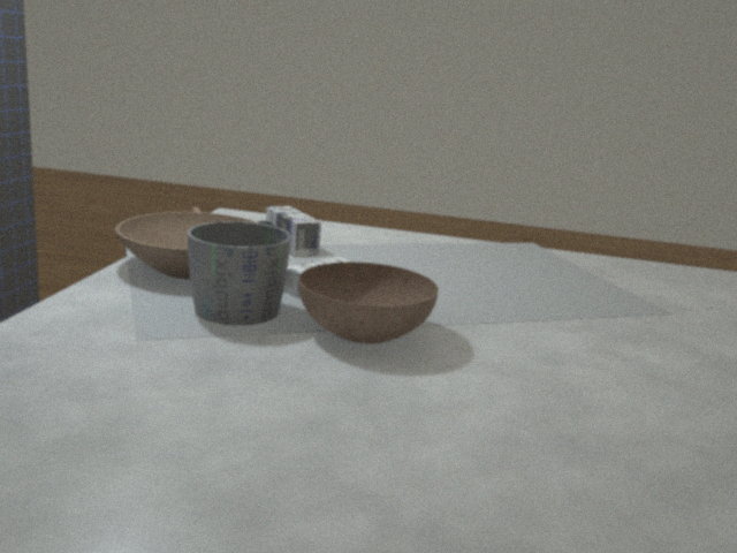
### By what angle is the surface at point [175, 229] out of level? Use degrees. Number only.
49

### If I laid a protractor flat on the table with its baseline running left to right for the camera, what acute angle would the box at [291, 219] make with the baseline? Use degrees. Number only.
58

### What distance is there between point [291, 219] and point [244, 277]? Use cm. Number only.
27.6

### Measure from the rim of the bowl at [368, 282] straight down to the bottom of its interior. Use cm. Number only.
4.8

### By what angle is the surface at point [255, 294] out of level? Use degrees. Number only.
83

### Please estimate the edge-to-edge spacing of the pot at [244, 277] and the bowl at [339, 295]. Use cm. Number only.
1.8

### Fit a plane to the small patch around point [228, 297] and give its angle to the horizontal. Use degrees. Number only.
83

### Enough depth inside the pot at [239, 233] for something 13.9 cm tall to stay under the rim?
no

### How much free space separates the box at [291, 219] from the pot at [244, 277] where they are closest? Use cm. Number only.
16.4

